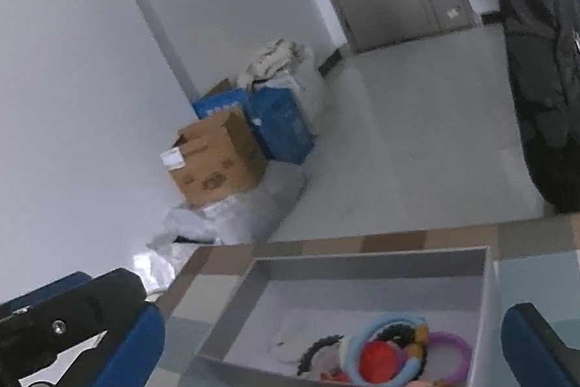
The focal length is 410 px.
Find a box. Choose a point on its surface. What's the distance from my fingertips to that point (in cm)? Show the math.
Where the fingertips would meet: pixel (339, 299), depth: about 12.9 cm
Box: pixel (216, 159), depth: about 119.2 cm
Forward = object depth - fingertip depth = 119.2 - 12.9 = 106.3 cm
Right of the fingertips: about -36.2 cm
Down from the fingertips: about -12.2 cm
Straight-line distance = sqrt(forward^2 + right^2 + down^2) = sqrt(106.3^2 + (-36.2)^2 + (-12.2)^2) = 113.0 cm
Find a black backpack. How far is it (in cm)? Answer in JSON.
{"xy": [577, 81], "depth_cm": 35.3}
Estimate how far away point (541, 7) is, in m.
0.325
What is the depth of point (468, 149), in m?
1.216
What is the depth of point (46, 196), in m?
0.900
